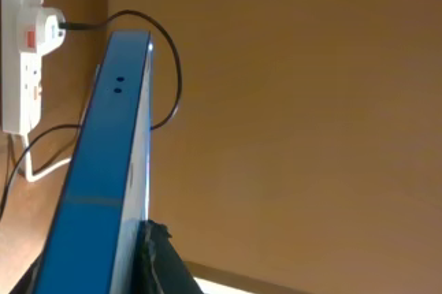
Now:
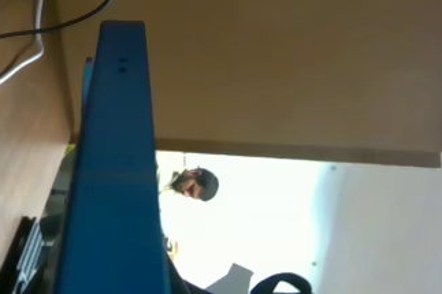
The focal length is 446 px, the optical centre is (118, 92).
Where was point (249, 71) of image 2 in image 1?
[280, 209]
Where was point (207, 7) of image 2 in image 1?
[246, 138]
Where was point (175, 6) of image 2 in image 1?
[215, 131]
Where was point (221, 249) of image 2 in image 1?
out of view
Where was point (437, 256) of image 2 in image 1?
out of view
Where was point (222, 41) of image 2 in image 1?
[256, 174]
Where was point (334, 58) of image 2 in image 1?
[369, 212]
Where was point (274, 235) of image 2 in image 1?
out of view
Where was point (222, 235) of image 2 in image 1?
out of view
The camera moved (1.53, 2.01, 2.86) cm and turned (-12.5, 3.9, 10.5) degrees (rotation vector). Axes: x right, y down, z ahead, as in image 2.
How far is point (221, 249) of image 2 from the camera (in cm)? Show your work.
In image 1: out of view, so can't triangulate
Estimated depth ≈ 350.3 cm
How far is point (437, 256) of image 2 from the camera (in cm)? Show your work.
In image 1: out of view, so can't triangulate
Estimated depth ≈ 308.8 cm
